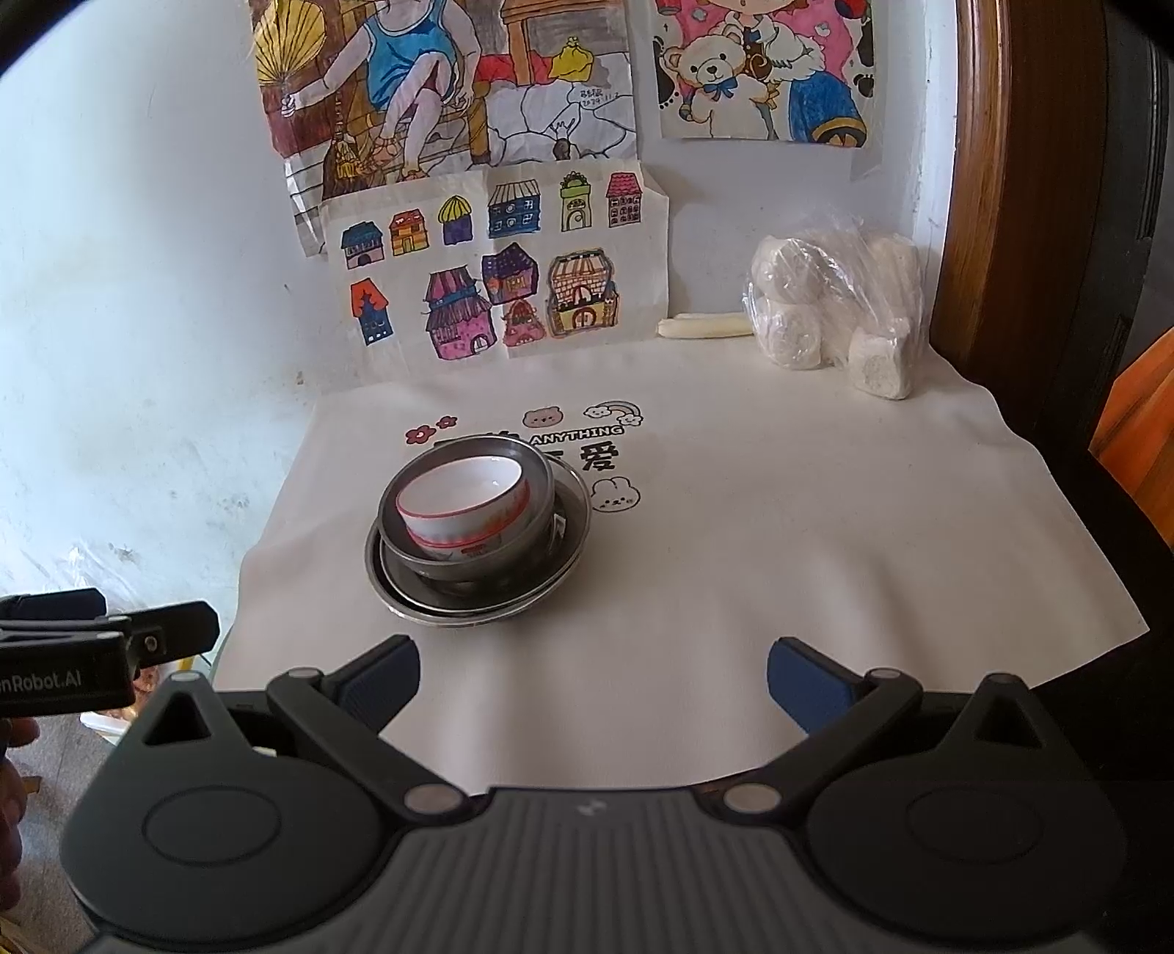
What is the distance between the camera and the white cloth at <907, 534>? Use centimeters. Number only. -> 37.6
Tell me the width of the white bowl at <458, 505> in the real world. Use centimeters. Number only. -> 8.3
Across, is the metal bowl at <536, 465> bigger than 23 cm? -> No
